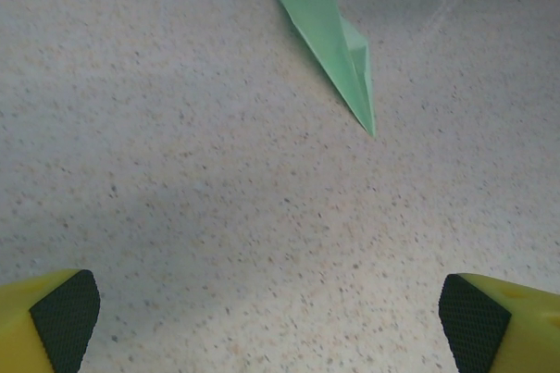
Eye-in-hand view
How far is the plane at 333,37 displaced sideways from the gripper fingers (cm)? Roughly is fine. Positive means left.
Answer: -6
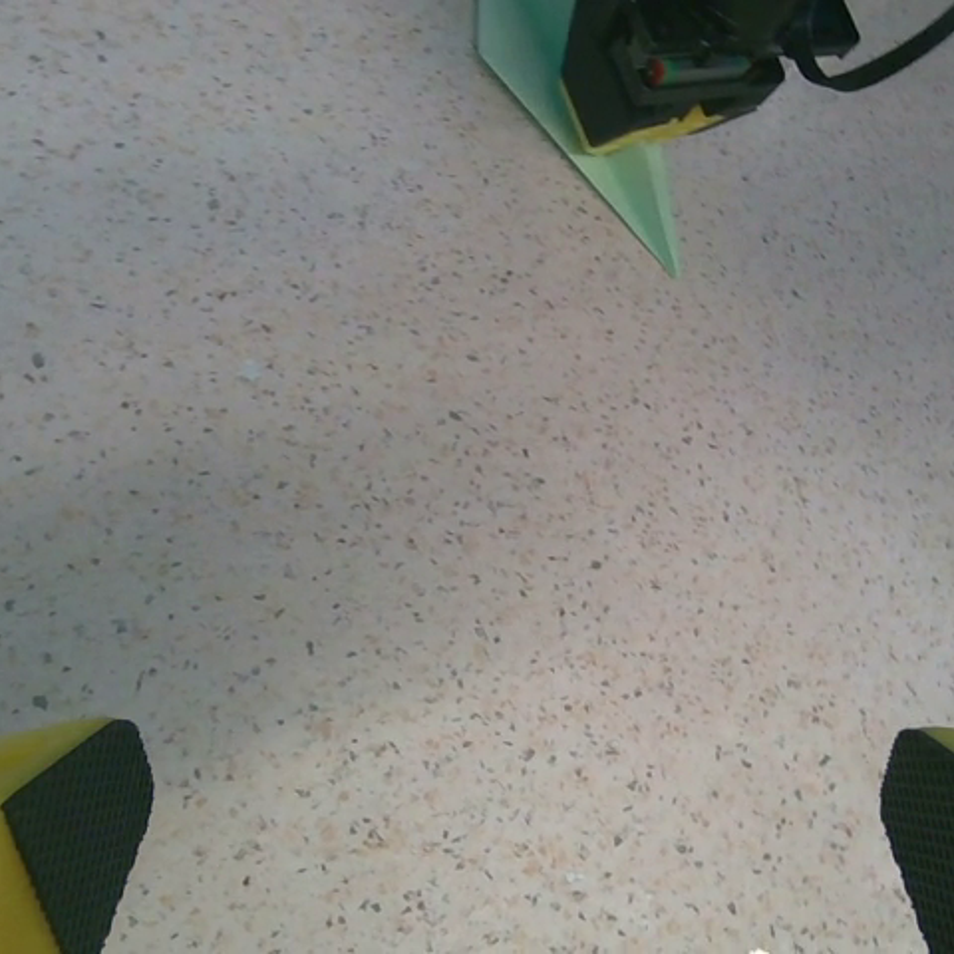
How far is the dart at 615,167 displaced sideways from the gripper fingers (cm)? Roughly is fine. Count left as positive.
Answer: -4
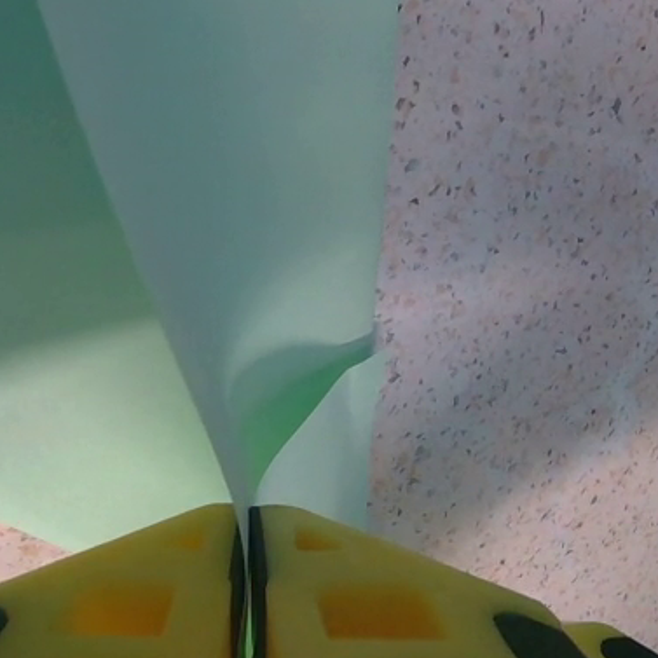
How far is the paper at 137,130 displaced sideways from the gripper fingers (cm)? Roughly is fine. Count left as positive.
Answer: 2
